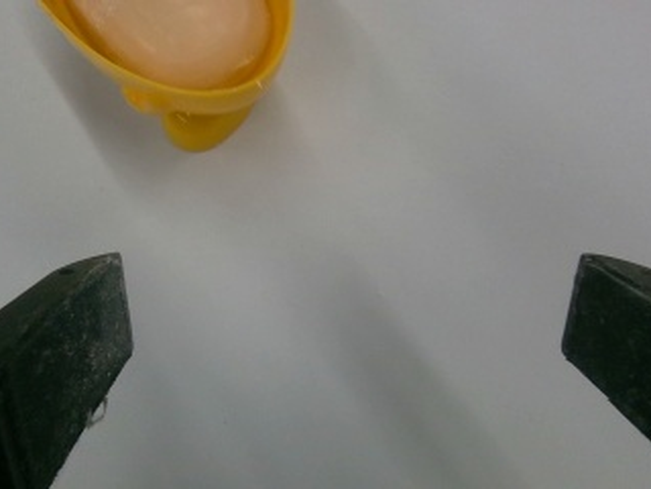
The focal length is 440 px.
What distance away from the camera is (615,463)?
151 millimetres

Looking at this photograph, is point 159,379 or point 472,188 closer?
point 159,379

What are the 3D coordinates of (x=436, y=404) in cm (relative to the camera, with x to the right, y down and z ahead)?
(3.8, 5.5, 15.4)

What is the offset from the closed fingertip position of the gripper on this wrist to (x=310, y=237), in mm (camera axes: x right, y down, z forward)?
(-11, -9, 57)

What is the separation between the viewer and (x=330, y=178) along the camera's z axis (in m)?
0.177

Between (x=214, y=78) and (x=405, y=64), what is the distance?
0.091 metres

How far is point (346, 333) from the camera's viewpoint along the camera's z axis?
160 mm

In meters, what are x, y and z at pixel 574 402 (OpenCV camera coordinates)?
(0.086, 0.055, 0.156)

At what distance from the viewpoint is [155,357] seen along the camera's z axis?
155mm

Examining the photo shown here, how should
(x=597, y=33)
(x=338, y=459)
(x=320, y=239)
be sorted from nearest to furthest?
(x=338, y=459), (x=320, y=239), (x=597, y=33)

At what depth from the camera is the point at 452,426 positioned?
152 mm

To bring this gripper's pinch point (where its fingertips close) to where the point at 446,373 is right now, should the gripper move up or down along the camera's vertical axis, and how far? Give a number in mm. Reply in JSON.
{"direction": "down", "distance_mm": 39}

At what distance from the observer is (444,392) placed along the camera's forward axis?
0.155 m

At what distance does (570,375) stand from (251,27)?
163 mm

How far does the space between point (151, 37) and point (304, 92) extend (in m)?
0.067

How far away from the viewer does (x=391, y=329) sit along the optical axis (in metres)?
0.161

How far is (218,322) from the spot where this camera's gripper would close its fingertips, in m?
0.068

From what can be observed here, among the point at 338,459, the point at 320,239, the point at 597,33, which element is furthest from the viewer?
the point at 597,33

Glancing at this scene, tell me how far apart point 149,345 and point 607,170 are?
7.49 inches

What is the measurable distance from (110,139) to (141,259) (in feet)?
0.177

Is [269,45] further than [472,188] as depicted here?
No

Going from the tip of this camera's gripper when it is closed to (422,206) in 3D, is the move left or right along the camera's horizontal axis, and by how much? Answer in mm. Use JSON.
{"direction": "right", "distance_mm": 33}

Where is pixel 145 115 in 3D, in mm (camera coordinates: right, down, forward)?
(-76, -54, 182)

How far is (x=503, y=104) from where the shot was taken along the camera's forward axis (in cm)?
18.8

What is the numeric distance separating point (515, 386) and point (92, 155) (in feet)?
0.602

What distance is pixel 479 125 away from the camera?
18.5 centimetres

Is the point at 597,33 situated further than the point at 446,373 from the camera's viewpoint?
Yes
